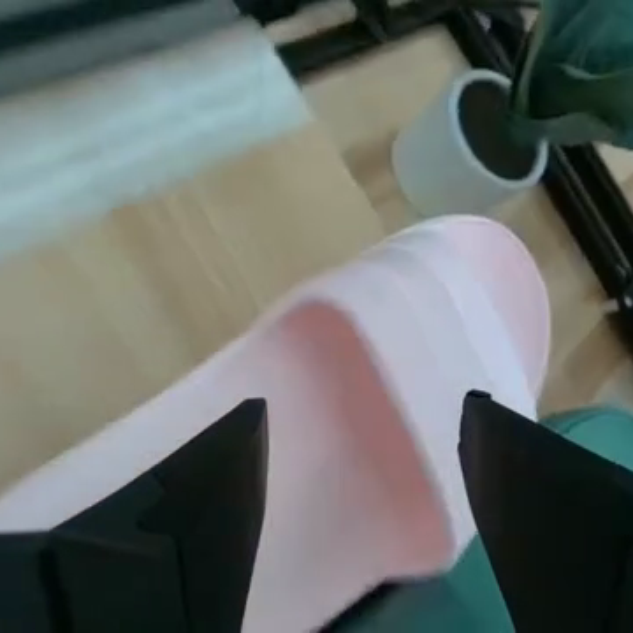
Measured along the approach axis, the fingertips are short of the pink slide at 414,327 by 6.5cm.
The off-center distance of the pink slide at 414,327 from the gripper centerline is 2.2cm to the right.
